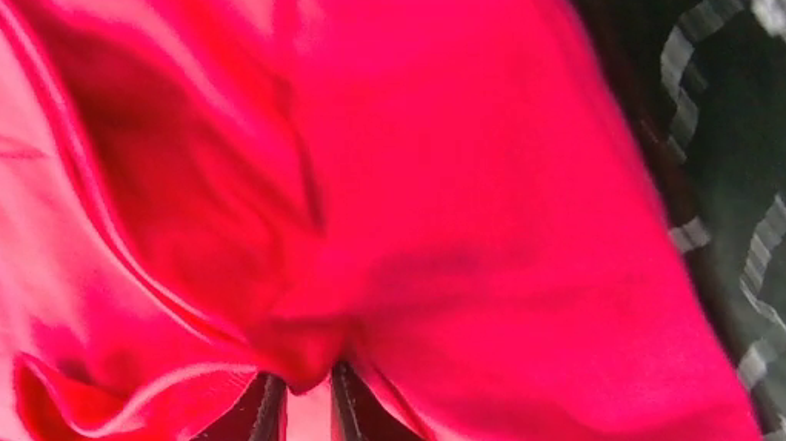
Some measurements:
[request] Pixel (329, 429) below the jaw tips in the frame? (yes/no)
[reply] Yes
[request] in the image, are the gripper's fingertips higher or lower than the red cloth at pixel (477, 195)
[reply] Lower
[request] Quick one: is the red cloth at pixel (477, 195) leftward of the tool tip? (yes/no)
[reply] No
